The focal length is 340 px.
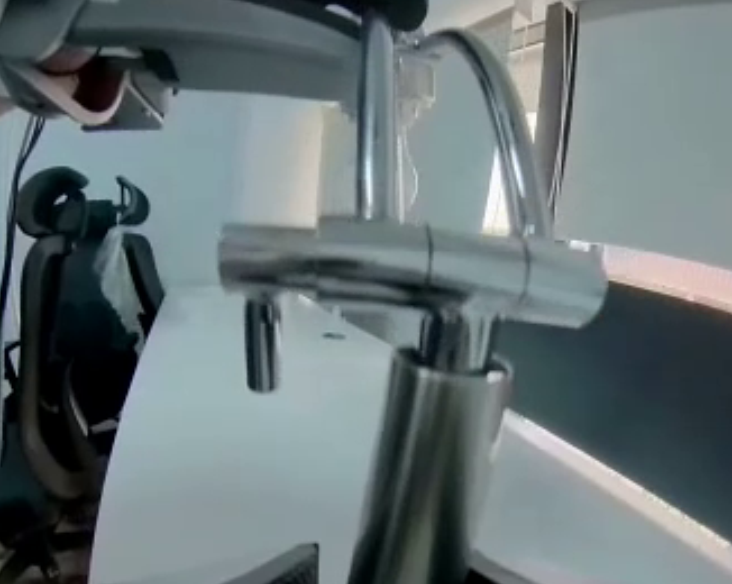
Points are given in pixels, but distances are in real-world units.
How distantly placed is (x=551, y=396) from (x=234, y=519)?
0.46m

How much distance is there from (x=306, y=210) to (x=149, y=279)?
3.129 feet

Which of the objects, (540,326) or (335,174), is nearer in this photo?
(540,326)

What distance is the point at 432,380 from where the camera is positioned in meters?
0.06

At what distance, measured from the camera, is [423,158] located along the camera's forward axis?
110.1cm

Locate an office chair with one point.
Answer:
(68,338)

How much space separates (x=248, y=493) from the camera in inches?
11.72

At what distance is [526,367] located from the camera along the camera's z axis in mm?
501

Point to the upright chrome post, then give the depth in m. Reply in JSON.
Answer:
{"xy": [407, 497], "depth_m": 0.059}

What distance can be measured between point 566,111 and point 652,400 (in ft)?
2.34

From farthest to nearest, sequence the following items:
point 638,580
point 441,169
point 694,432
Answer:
point 441,169 → point 694,432 → point 638,580

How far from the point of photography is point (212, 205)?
1.75 metres

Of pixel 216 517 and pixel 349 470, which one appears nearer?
pixel 216 517

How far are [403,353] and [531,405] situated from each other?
1.704ft

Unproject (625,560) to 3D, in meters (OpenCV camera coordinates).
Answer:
(0.269, 0.256, 0.214)

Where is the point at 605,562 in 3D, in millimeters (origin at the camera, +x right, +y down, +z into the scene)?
(240, 253, 214)

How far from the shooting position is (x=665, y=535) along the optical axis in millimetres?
241

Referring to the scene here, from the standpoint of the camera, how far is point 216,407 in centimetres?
47.8

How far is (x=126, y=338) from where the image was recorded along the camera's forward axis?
1.08m
